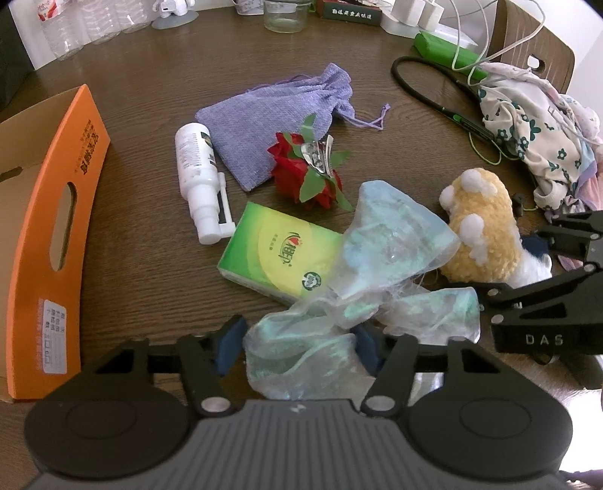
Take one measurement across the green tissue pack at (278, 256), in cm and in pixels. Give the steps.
True size ≈ 5.1 cm
Opposite edges: (263, 294), (294, 217)
Size in pixels = √((294 − 263)² + (294 − 217)²) = 83 px
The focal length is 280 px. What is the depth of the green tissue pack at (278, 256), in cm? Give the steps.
Depth = focal length × true size / size in pixels = 280 × 5.1 / 83 = 17.2 cm
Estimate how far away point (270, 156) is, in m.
0.20
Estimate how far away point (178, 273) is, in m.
0.18
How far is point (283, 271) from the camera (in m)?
0.16
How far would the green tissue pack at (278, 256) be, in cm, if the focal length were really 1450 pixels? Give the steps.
Depth = focal length × true size / size in pixels = 1450 × 5.1 / 83 = 89.1 cm
